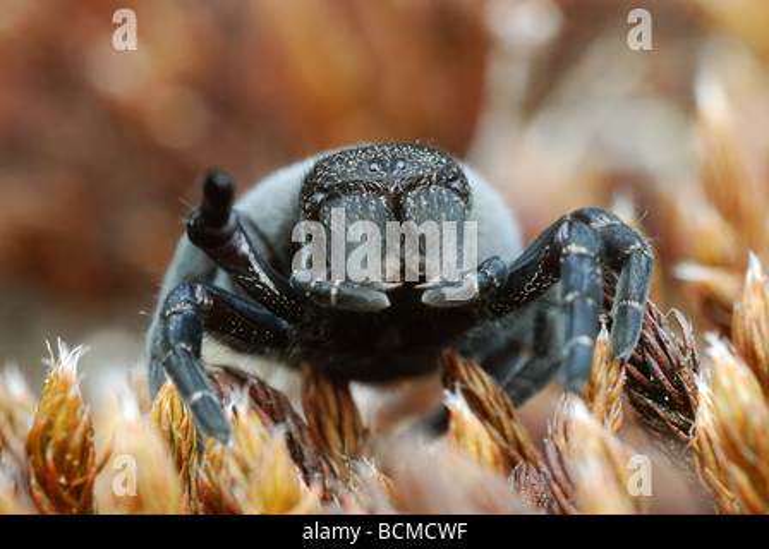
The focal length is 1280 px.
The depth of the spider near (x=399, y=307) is 4 cm.
